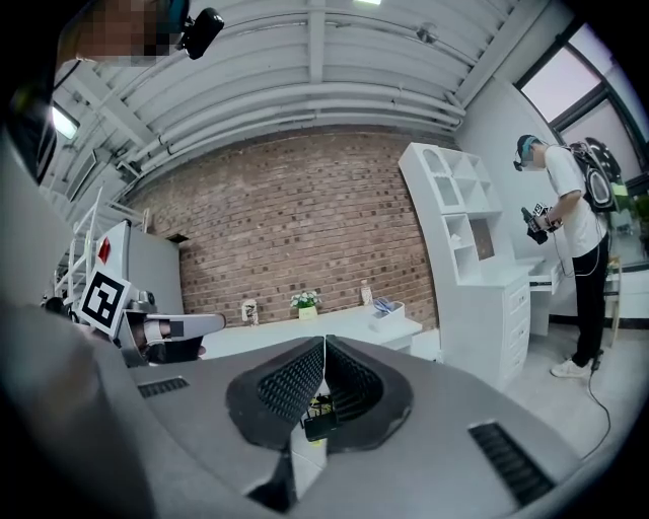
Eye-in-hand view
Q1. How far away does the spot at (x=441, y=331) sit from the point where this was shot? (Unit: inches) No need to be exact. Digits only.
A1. 40

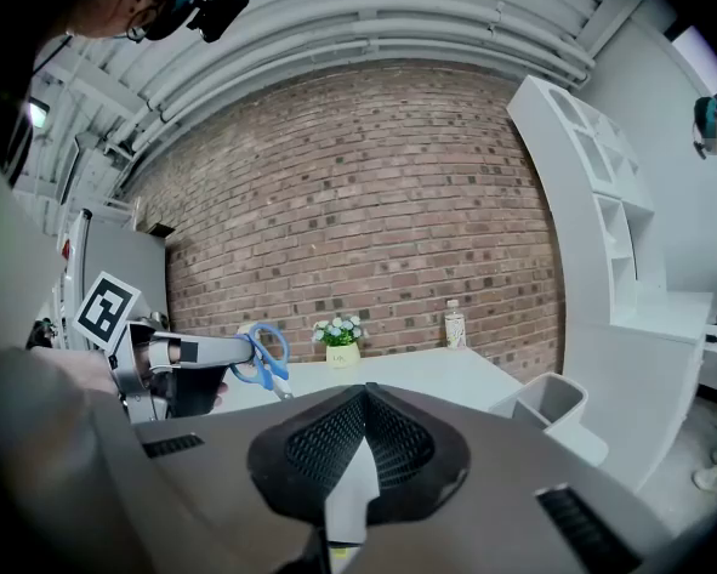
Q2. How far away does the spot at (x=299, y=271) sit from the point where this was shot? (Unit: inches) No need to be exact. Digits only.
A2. 30

